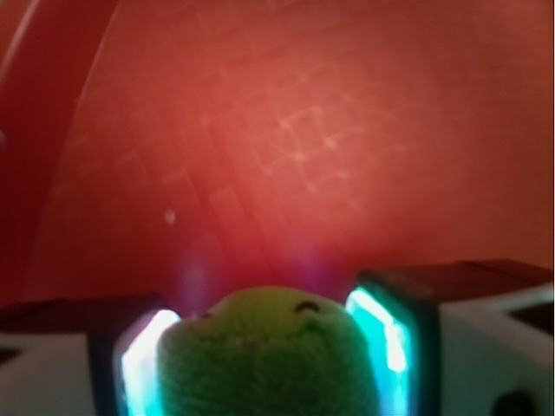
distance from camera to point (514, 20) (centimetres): 9
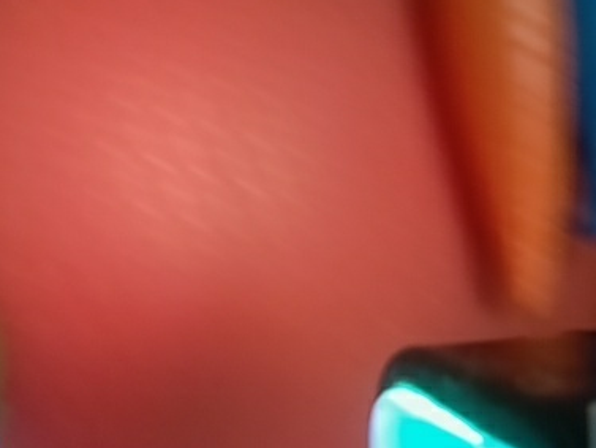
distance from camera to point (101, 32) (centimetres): 13
